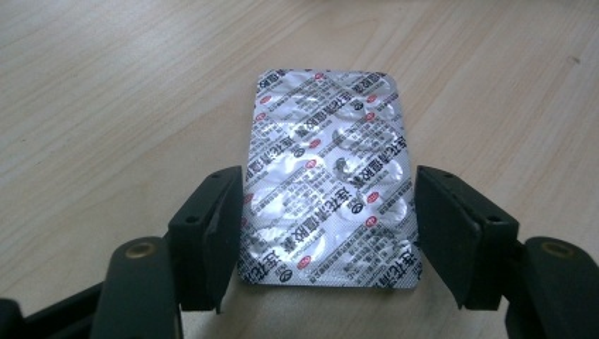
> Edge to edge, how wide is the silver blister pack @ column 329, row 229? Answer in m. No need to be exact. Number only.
0.05
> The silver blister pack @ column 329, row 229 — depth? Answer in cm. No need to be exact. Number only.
9
